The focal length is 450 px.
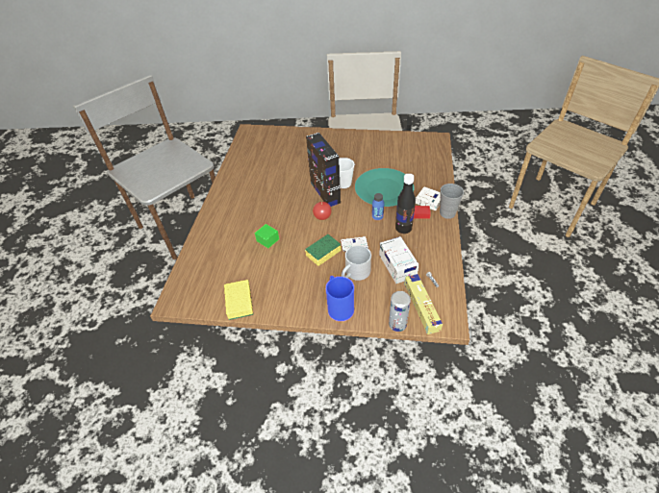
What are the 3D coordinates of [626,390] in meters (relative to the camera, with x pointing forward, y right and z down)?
(1.984, 1.356, 0.658)

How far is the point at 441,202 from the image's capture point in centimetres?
155.9

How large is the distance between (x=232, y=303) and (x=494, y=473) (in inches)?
50.97

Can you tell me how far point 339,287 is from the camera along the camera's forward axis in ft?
4.375

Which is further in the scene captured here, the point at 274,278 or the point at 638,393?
the point at 638,393

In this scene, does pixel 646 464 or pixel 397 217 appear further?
pixel 646 464

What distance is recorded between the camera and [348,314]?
131.5 centimetres

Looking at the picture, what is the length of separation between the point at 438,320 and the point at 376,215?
0.478 meters

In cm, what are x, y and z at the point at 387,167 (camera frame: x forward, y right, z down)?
(180.6, 23.5, -32.2)

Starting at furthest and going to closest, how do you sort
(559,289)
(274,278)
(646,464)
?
(559,289), (646,464), (274,278)

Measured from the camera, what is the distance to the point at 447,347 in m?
2.181

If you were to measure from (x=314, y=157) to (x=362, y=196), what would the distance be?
23.4 cm

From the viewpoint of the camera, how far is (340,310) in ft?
4.226

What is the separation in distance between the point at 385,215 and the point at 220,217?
601 mm

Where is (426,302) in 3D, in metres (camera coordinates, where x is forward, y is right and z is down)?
(1.310, 0.288, 0.164)

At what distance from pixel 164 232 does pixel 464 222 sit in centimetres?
176.7

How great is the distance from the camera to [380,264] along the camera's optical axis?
1.465 m

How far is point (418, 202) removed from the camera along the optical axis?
1642mm

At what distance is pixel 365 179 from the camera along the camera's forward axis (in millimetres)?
1745

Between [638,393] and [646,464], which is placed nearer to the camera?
[646,464]

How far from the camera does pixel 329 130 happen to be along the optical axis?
2.005m

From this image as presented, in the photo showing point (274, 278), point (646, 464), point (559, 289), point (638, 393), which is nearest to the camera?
point (274, 278)

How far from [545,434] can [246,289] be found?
1446 mm
